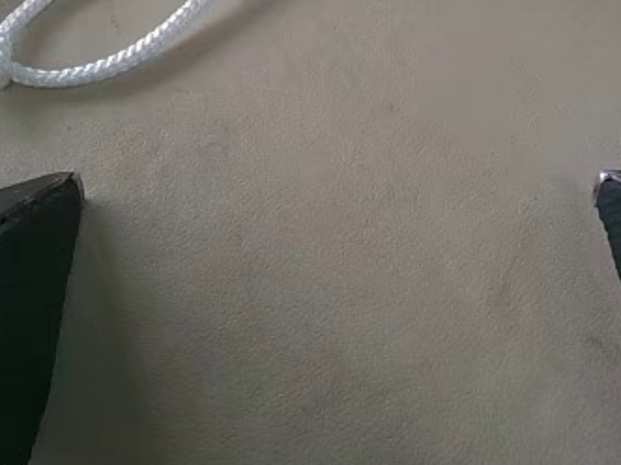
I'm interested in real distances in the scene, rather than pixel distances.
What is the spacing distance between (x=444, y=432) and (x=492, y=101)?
5.5cm

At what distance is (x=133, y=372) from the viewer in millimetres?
91

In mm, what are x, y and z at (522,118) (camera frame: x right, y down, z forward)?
(34, -18, 120)

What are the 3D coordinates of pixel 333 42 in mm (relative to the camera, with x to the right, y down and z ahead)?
(4, -32, 121)

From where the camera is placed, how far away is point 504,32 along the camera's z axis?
0.128 metres

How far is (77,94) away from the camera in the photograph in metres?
0.106

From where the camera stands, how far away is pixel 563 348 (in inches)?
4.00

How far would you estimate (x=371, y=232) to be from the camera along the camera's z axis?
106 millimetres

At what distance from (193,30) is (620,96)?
72 millimetres

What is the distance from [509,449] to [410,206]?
1.37 inches

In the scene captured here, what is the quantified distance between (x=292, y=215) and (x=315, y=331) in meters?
0.017

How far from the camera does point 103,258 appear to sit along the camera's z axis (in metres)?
0.097

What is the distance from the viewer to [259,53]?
0.116m

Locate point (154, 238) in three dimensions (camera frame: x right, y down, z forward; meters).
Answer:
(-0.021, 0.001, 0.100)

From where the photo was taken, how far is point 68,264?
3.68 inches

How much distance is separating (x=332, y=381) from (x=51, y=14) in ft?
0.228

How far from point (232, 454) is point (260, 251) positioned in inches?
1.06

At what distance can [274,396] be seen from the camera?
9.3 cm
